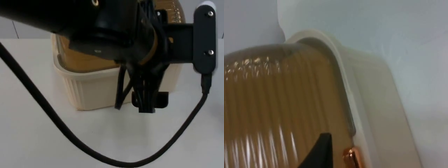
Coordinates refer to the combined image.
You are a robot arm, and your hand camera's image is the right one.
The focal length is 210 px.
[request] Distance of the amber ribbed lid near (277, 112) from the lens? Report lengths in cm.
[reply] 21.2 centimeters.
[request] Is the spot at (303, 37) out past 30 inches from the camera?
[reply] nope
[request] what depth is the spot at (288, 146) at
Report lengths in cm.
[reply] I'd say 20.4 centimeters.
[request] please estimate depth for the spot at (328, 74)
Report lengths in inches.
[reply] Maybe 9.0 inches.
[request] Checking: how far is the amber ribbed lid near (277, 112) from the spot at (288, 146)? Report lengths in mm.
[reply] Looks like 35 millimeters.
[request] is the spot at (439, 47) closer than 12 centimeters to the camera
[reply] nope
